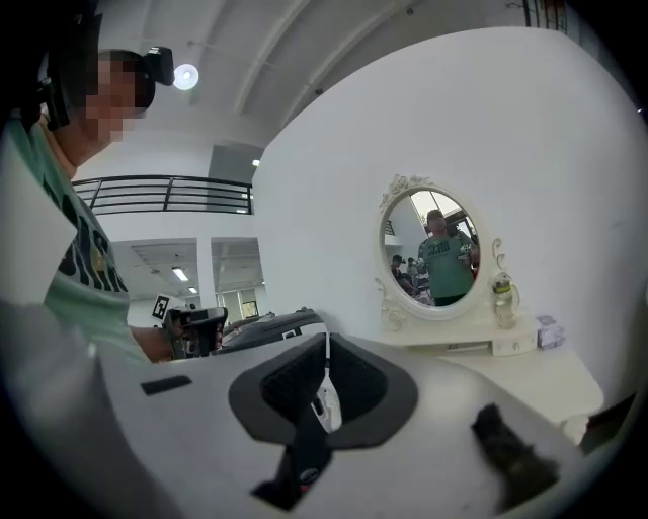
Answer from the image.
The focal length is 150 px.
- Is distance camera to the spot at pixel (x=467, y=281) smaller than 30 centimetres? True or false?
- False
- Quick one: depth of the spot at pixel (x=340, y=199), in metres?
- Estimated at 1.009 metres.
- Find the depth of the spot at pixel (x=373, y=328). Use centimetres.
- The depth is 87.6 centimetres.
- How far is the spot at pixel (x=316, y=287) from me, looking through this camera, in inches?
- Close to 50.6 inches.
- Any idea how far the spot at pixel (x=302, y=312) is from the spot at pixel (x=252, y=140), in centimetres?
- Close to 450.0 centimetres.
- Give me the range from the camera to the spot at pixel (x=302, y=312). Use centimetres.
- Its depth is about 103.9 centimetres.
